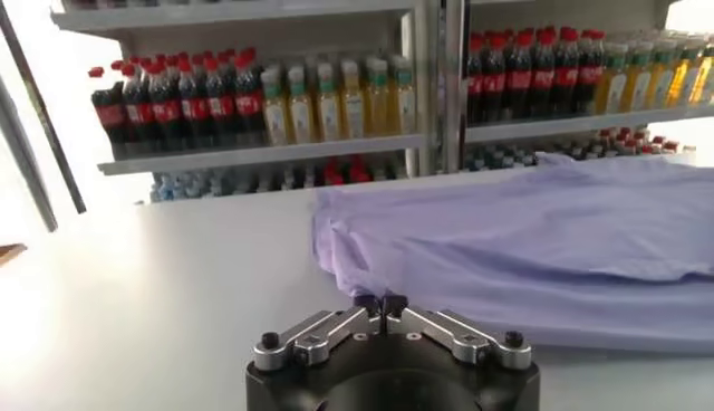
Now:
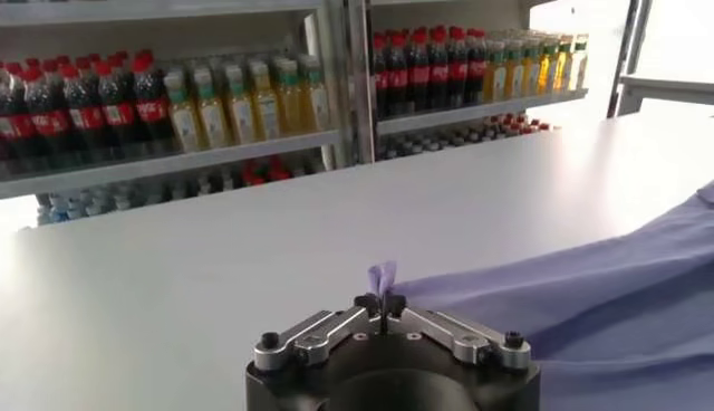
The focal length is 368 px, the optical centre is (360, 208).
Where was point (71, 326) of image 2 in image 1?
[135, 303]
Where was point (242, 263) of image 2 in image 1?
[296, 265]
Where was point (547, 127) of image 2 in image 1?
[674, 147]
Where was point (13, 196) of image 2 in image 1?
[136, 171]
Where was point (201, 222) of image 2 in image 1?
[267, 217]
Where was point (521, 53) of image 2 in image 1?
[650, 57]
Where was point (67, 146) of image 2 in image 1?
[177, 133]
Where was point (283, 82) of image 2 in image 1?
[372, 82]
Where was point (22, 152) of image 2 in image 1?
[143, 136]
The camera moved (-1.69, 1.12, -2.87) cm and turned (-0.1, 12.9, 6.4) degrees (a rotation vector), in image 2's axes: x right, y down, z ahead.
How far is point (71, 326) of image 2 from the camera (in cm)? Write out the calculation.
Match in image 1: (135, 303)
Lens distortion: small
Corrected for the turn = (135, 303) rotated by (0.1, -12.9, -6.4) degrees = (16, 354)
Disparity in x = 16 − 71 = -55 px
Pixels from centre = 16 − 360 = -344 px
Depth = (focal length × move right − pixels from centre × move ahead) / disparity = (368 × (-1.69) − (-344) × (-2.87)) / (-55) = (-621.92 − 987.28) / (-55) = -1609.2 / (-55) = 29.3 cm
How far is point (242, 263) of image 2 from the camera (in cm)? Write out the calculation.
Match in image 1: (296, 265)
Lens distortion: small
Corrected for the turn = (296, 265) rotated by (0.1, -12.9, -6.4) degrees = (213, 280)
Disparity in x = 213 − 242 = -29 px
Pixels from centre = 213 − 360 = -147 px
Depth = (focal length × move right − pixels from centre × move ahead) / disparity = (368 × (-1.69) − (-147) × (-2.87)) / (-29) = (-621.92 − 421.89) / (-29) = -1043.81 / (-29) = 36.0 cm
